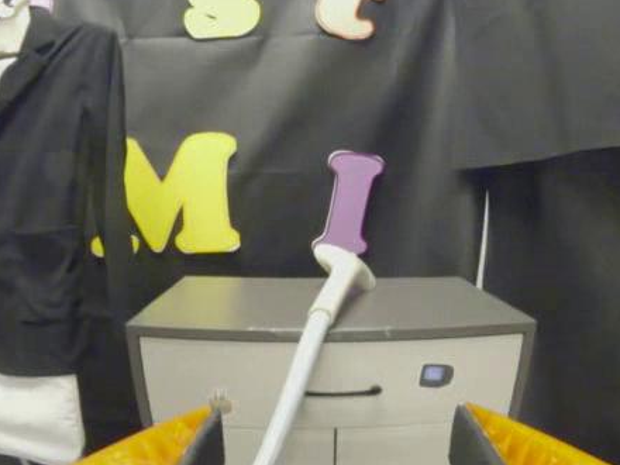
Q: what depth is the white steamer hose at <282, 429> at
Answer in inches. Answer in a sentence.
A: From the look of it, the white steamer hose at <282, 429> is 18 inches from the camera.
Q: Which sits in front relative to the camera, the white shirt at <9, 406> or the point at <575, 254>? Answer in a sentence.
A: When the white shirt at <9, 406> and the point at <575, 254> are compared by distance to the camera, the closer is the white shirt at <9, 406>.
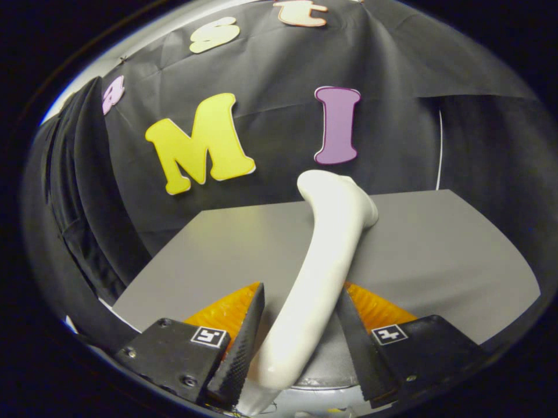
Q: what depth is the point at <178, 289> at
Answer in inches. Answer in a sentence.
A: From the look of it, the point at <178, 289> is 6 inches from the camera.
Q: Which sits in front relative to the camera, the point at <269, 153> or the flat grey bench at <435, 255>? Answer in a sentence.
A: When the point at <269, 153> and the flat grey bench at <435, 255> are compared by distance to the camera, the closer is the flat grey bench at <435, 255>.
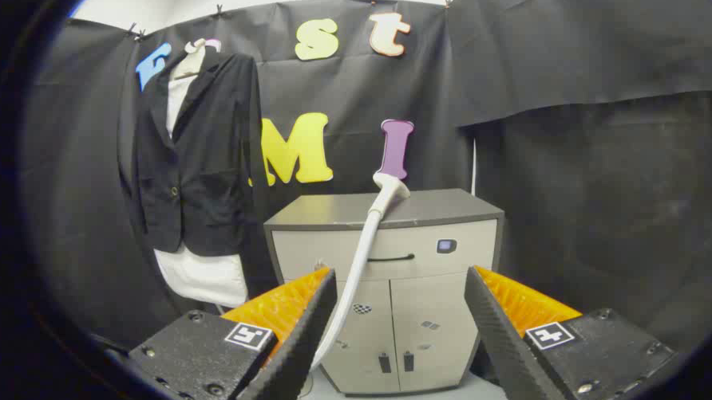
Q: what depth is the black jacket at <195, 152> at
Answer in inches. Answer in a sentence.
A: From the look of it, the black jacket at <195, 152> is 23 inches from the camera.
